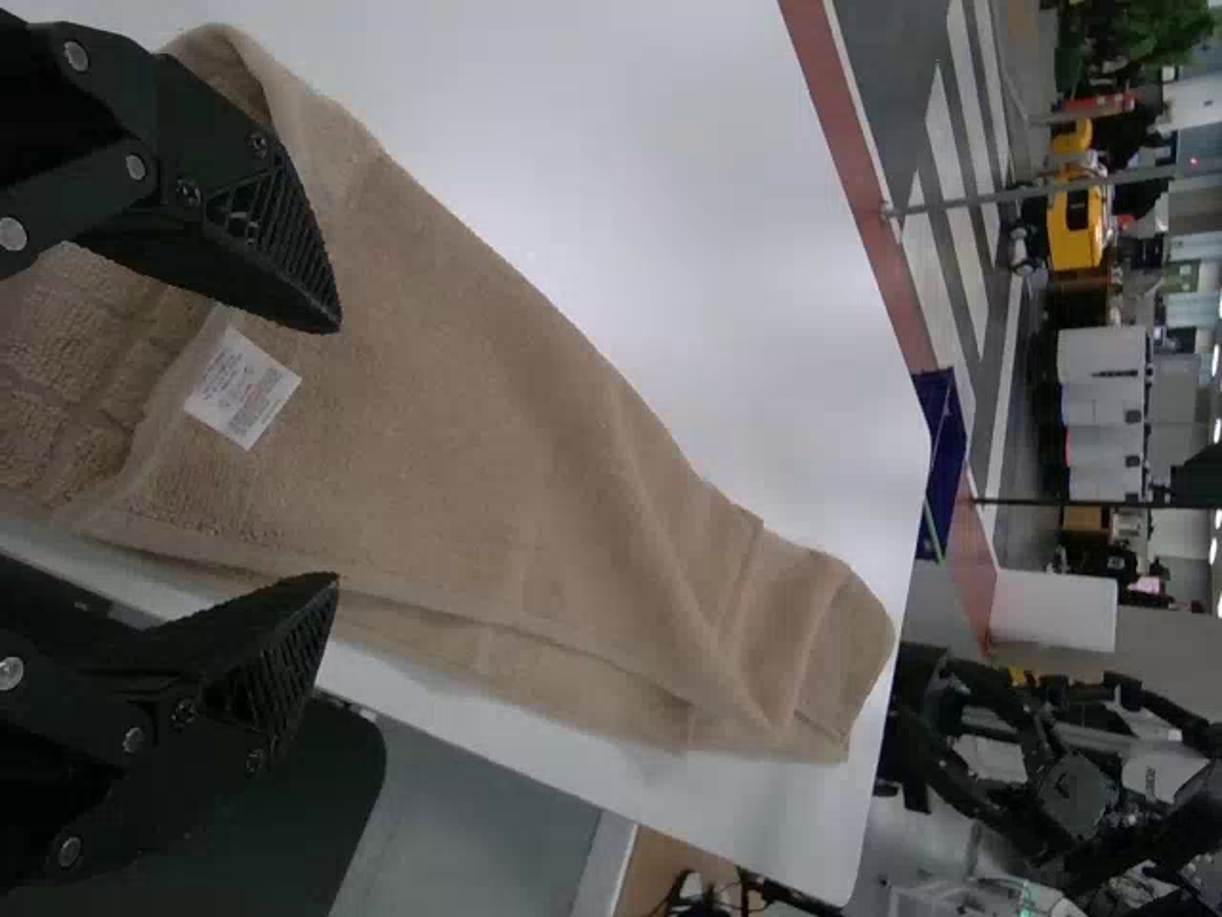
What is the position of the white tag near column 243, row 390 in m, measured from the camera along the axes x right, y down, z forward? (-0.115, -0.019, 0.234)
